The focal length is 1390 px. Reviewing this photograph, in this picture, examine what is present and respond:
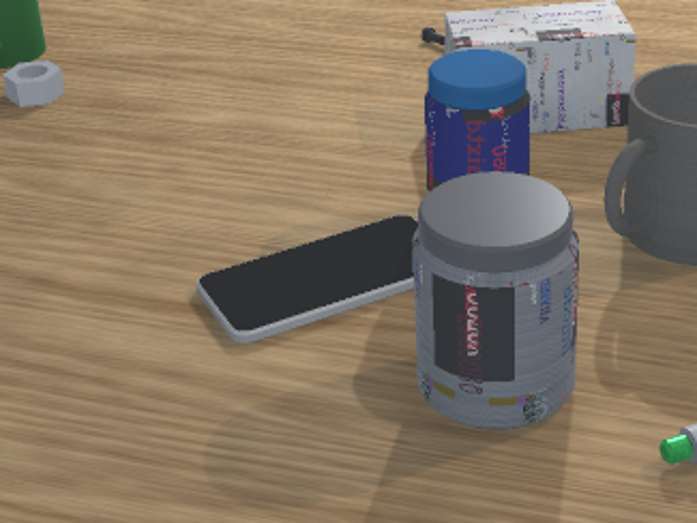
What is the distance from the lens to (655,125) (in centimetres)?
80.5

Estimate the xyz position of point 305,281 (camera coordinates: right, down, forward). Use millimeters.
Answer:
(-26, 12, 834)

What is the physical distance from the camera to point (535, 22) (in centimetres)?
98.3

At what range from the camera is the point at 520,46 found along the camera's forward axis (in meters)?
0.957

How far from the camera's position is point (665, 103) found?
872mm

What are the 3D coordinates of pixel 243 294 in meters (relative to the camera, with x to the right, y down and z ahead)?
(-0.062, 0.020, 0.826)

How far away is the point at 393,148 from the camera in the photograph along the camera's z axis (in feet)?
3.240

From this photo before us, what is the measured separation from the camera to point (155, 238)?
90.1cm

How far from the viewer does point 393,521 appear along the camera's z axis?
66.9 centimetres

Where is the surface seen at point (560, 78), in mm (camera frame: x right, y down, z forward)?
(150, -130, 973)

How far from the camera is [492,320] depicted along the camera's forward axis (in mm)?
677

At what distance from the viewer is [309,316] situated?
0.807 metres
